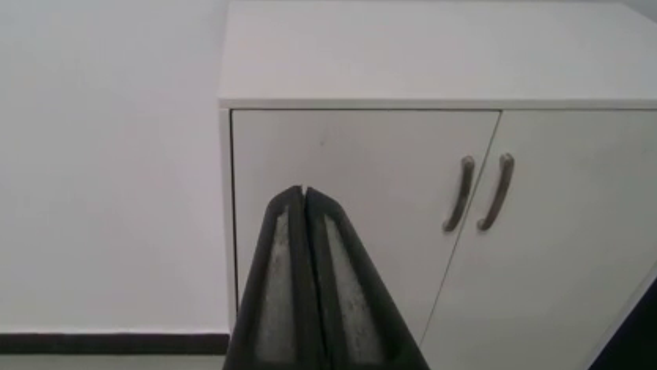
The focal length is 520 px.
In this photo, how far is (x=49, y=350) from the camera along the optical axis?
3.322 feet

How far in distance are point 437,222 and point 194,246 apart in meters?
0.49

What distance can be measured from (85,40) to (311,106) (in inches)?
15.58

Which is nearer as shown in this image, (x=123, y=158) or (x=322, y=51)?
(x=322, y=51)

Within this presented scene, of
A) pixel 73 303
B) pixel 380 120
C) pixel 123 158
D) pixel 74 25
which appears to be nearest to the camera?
pixel 380 120

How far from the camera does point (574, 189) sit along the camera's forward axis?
56.0cm

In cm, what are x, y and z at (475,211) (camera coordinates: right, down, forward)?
(15.0, 2.9, 56.2)

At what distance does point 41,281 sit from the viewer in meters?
0.91

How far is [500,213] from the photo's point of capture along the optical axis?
56.9cm

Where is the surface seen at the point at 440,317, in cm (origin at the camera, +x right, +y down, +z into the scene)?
(13.9, 16.8, 66.7)

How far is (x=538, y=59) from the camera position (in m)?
0.57

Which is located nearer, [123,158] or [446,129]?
[446,129]

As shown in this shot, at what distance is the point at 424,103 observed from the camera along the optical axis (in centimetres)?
47.4

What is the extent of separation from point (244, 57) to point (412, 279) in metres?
0.32

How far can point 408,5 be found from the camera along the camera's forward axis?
68.7 centimetres

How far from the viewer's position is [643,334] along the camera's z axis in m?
0.85

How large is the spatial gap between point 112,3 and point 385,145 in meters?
0.41

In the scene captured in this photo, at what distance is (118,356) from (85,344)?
3.01 inches

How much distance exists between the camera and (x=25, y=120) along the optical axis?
28.39 inches

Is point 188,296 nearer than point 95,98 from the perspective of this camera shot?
No

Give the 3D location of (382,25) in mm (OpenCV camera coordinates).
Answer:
(58, -179, 617)

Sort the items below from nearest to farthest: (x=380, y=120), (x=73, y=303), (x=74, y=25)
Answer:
1. (x=380, y=120)
2. (x=74, y=25)
3. (x=73, y=303)

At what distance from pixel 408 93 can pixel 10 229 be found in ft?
2.39
